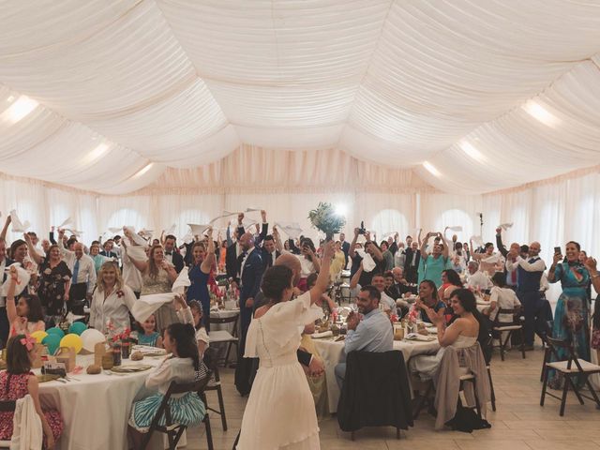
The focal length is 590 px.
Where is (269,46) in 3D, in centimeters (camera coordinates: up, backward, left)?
(254, -842, 43)

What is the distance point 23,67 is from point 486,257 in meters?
8.27

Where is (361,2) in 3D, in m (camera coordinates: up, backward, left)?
(2.61, -6.95, -0.72)

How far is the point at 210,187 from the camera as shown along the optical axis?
20.6 m

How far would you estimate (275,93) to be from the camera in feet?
38.5

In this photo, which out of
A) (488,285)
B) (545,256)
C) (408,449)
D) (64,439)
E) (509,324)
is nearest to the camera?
(64,439)

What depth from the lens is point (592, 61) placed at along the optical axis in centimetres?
710

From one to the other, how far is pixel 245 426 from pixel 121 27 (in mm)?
5797

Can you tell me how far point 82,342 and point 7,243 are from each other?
10089 millimetres

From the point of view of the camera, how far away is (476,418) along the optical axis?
209 inches

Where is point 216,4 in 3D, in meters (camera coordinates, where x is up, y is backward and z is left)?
(2.53, -6.80, 0.96)

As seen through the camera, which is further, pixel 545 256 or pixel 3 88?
pixel 545 256

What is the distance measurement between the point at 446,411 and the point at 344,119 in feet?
36.4

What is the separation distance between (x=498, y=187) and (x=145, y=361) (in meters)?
13.0

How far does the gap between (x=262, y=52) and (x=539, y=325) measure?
227 inches

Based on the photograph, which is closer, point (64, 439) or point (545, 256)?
point (64, 439)

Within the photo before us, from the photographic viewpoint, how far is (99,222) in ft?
68.4

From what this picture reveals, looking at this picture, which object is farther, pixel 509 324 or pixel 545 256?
pixel 545 256

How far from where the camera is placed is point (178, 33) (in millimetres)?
8438

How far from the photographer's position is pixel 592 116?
8.30m

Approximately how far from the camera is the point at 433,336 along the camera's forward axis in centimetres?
586

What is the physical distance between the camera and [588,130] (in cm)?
898

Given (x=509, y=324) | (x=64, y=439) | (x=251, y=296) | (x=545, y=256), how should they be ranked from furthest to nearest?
(x=545, y=256)
(x=509, y=324)
(x=251, y=296)
(x=64, y=439)
